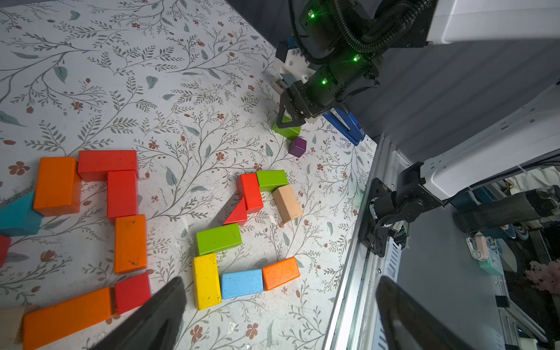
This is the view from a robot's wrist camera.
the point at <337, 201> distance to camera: 45 centimetres
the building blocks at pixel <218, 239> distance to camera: 28 centimetres
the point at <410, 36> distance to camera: 24 centimetres
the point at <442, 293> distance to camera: 48 centimetres
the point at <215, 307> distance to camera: 27 centimetres
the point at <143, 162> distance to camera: 30 centimetres
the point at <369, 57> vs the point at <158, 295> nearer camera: the point at <158, 295>
